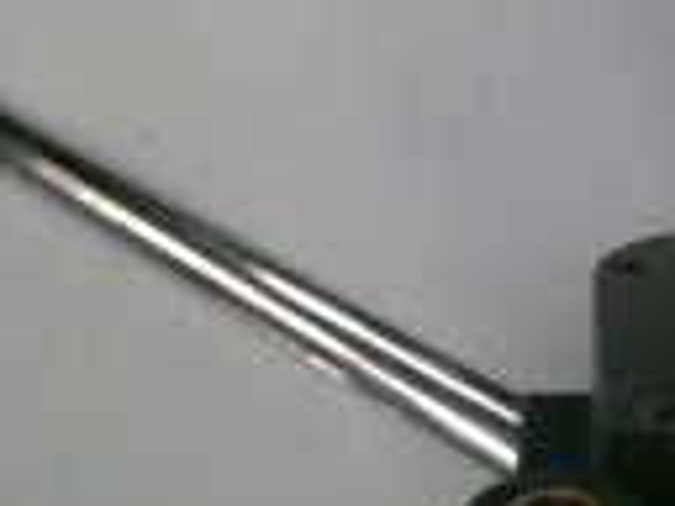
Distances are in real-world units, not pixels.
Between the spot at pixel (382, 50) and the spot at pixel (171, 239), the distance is 30 mm.
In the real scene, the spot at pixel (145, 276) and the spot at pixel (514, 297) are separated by 39 mm, point to point.
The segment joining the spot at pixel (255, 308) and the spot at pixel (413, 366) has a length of 18 mm.
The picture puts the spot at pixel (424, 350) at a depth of 116 mm.
